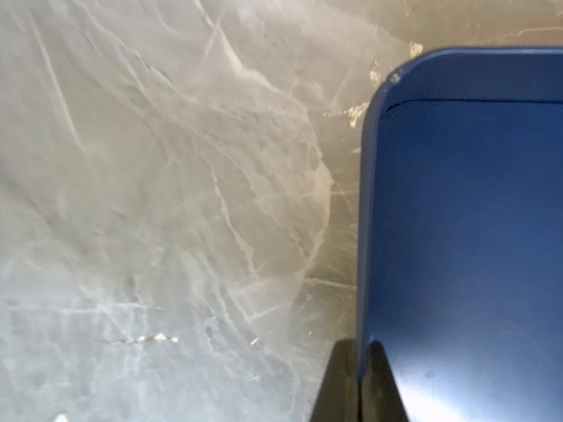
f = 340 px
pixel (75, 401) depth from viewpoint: 0.165 meters
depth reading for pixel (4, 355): 0.167 meters
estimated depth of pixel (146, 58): 0.175 meters
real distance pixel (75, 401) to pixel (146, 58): 0.139 meters
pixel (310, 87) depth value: 0.173 meters
